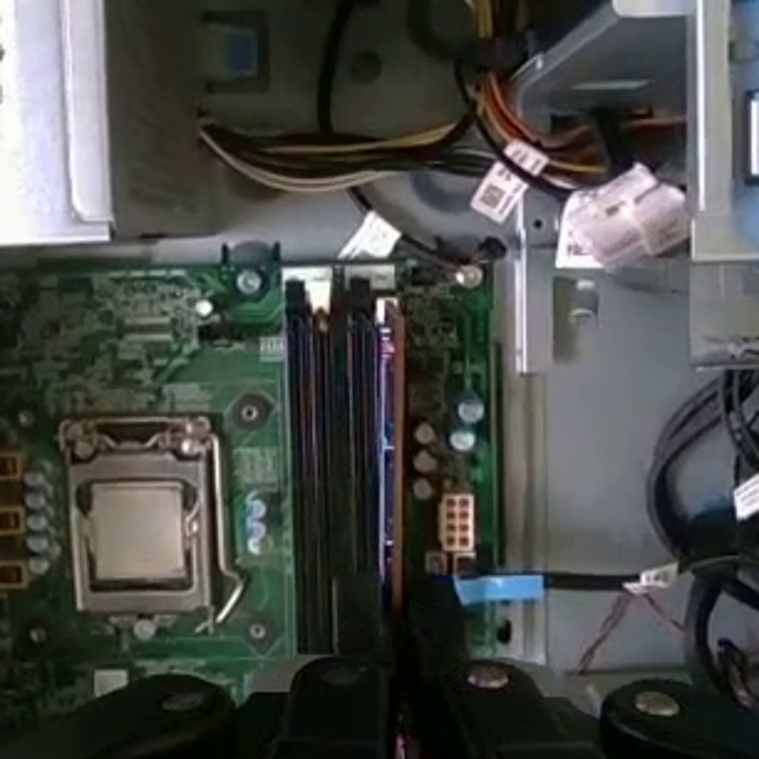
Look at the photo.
(1) Bucketing x into two bins where bin 0 is the right half, which does the CPU socket fall in, column 0 or column 1?
Solution: Column 1.
(2) If I poke the CPU socket on its left side, will it slide toward the centre of the photo?
Solution: Yes.
